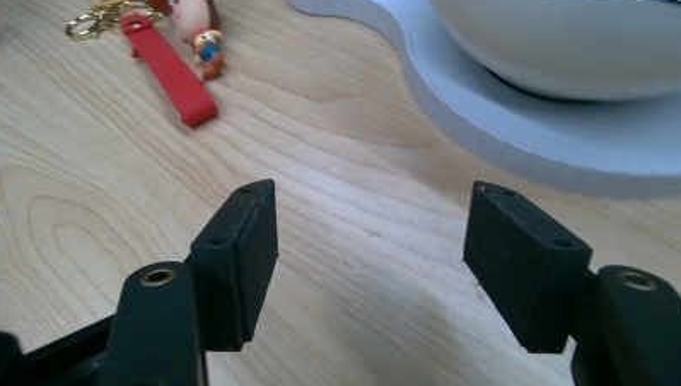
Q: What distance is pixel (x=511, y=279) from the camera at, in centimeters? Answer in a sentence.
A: The range from the camera to pixel (x=511, y=279) is 8.2 centimeters.
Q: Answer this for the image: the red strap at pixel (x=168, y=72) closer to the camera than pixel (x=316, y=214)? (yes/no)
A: no
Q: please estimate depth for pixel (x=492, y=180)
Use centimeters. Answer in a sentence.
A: Pixel (x=492, y=180) lies at roughly 15.0 centimeters from the camera.
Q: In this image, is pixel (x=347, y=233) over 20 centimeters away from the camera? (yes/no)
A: no
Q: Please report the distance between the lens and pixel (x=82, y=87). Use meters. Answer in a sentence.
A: In camera coordinates, pixel (x=82, y=87) has a depth of 0.202 meters.
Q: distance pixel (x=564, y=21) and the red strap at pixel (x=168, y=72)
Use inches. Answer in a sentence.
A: The real-world distance between pixel (x=564, y=21) and the red strap at pixel (x=168, y=72) is approximately 6.9 inches.
